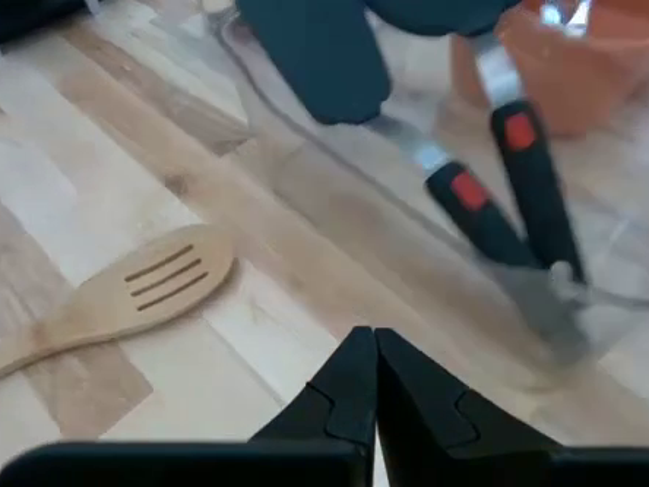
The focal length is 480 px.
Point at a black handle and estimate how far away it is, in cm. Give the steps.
Pixel: (519, 130)
Edge pixels: (510, 104), (560, 260)
Size in pixels = sqrt((560 - 510)^2 + (260 - 104)^2) = 164 px
Actual size ≈ 8.9 cm
Distance = focal length * actual size / size in pixels = 480 * 8.9 / 164 = 26.0 cm
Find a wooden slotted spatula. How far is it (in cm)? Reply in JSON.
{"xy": [161, 280], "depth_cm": 28.5}
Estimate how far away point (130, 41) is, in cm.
44.9
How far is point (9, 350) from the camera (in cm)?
26.4
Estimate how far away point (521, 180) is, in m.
0.26
